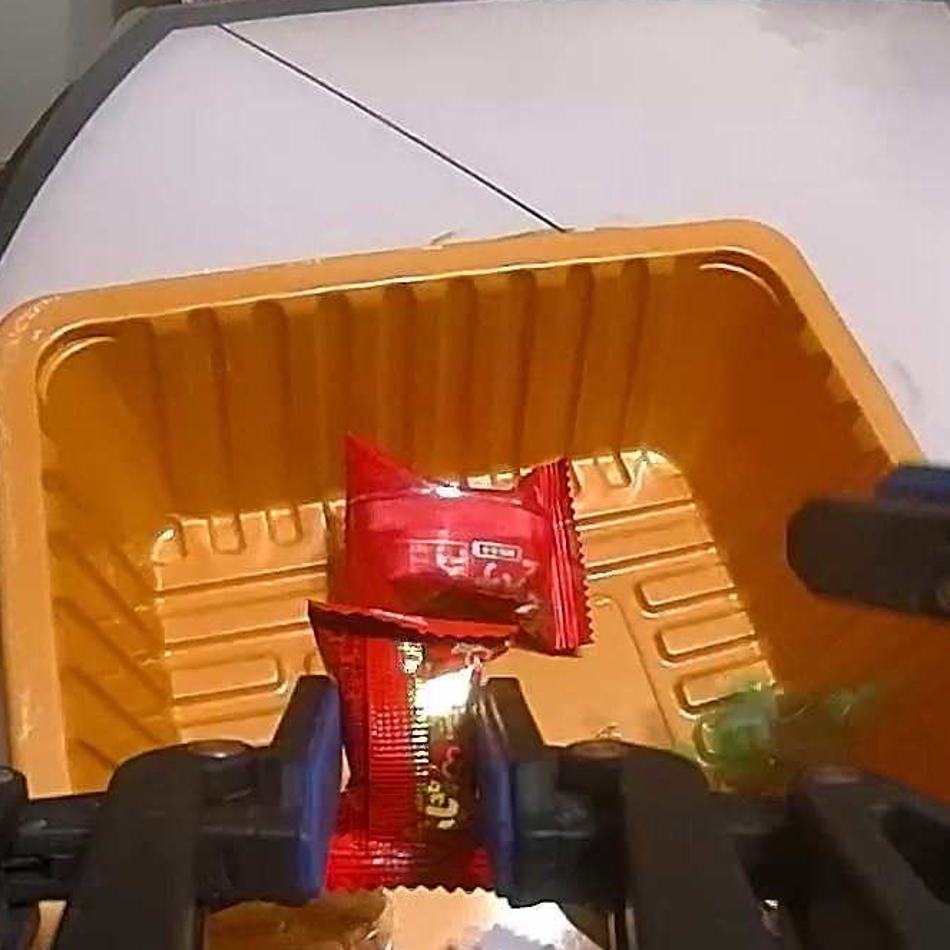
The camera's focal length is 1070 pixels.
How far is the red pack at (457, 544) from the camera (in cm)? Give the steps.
True size ≈ 6.3 cm
Opposite edges: (344, 532), (582, 559)
Size in pixels = sqrt((582 - 344)^2 + (559 - 532)^2) = 240 px
Distance from the camera = focal length * true size / size in pixels = 1070 * 6.3 / 240 = 28.1 cm
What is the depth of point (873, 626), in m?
0.248
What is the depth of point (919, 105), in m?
0.475
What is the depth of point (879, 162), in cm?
43.7
